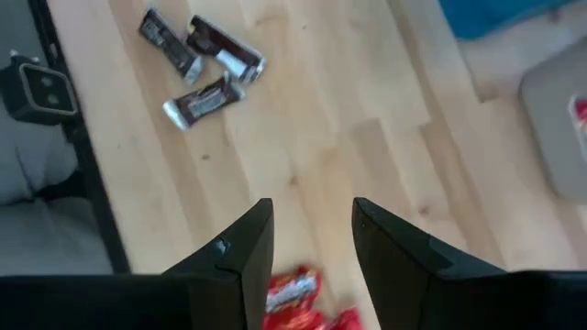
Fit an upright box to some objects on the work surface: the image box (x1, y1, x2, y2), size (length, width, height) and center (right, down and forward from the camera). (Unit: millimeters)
- dark brown chocolate bar: [138, 7, 203, 85]; [78, 26, 18]; [-114, -112, 282] mm

